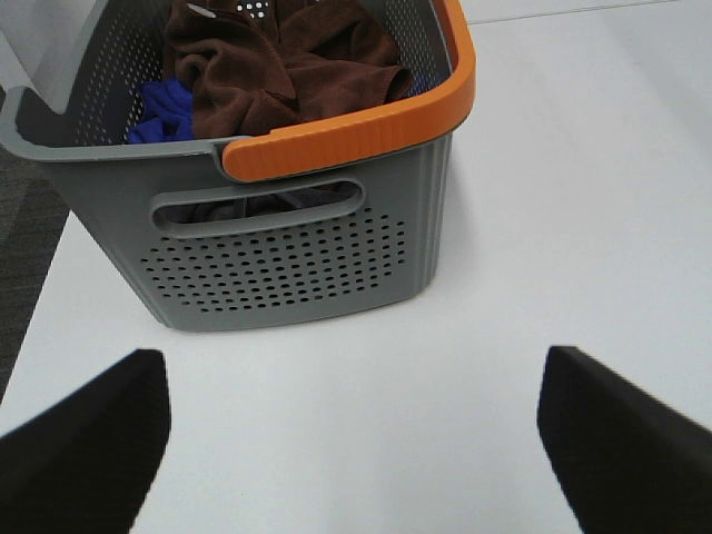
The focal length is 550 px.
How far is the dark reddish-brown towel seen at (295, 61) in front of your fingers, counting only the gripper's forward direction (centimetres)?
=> 43.7 centimetres
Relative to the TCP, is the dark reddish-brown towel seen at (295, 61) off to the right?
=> No
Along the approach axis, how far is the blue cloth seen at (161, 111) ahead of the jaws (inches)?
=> 15.2 inches
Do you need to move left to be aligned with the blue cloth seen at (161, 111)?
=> Yes
